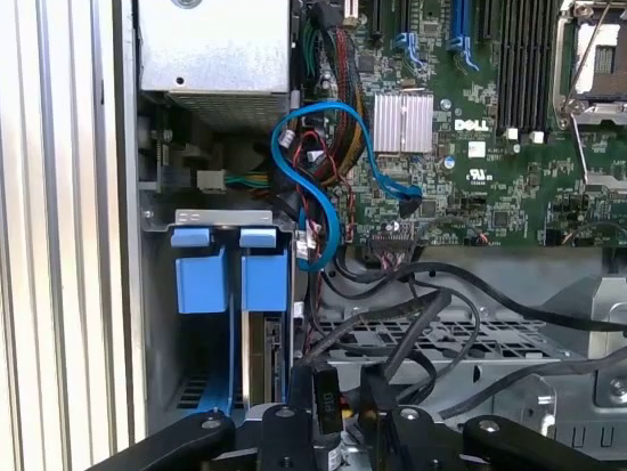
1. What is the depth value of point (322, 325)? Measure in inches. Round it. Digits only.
14
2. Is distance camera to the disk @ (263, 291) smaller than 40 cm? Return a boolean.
true
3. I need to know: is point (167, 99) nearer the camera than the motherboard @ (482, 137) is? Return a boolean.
true
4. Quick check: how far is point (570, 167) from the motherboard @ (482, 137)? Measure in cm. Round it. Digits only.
8
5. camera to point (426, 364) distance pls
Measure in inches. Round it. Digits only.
11
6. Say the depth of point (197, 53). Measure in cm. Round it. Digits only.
19
